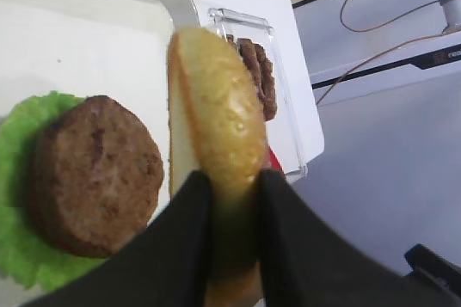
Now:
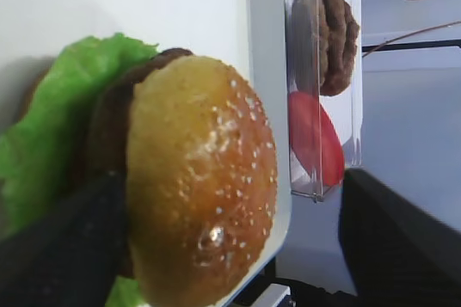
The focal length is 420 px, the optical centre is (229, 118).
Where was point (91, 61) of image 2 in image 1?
[35, 110]
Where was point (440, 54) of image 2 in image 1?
[397, 74]
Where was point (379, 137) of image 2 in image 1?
[371, 161]
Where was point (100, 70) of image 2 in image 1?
[43, 115]
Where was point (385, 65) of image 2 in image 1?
[352, 93]
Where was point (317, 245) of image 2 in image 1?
hidden
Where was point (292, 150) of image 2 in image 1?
hidden
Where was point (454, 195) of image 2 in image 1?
[455, 204]
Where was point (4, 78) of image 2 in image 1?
out of view
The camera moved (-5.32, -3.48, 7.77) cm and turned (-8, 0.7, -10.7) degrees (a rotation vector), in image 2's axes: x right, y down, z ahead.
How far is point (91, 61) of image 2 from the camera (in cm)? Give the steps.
Match in image 1: (35, 110)
Lens distortion: small
Without the rotation = (35, 110) rotated by (8, -0.7, 10.7) degrees = (36, 13)
Shift in x = 36 − 91 = -55 px
Pixels from centre = 36 − 229 = -193 px
Depth = (focal length × move right − pixels from centre × move ahead) ÷ shift = (420 × (-5.32) − (-193) × 7.77) ÷ (-55) = (-2234.4 − (-1499.61)) ÷ (-55) = -734.79 ÷ (-55) = 13.4 cm
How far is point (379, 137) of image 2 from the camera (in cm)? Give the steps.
Match in image 1: (371, 161)
Lens distortion: small
Without the rotation = (371, 161) rotated by (8, -0.7, 10.7) degrees = (359, 127)
Shift in x = 359 − 379 = -20 px
Pixels from centre = 359 − 229 = 130 px
Depth = (focal length × move right − pixels from centre × move ahead) ÷ shift = (420 × (-5.32) − 130 × 7.77) ÷ (-20) = (-2234.4 − 1010.1) ÷ (-20) = -3244.5 ÷ (-20) = 162.2 cm
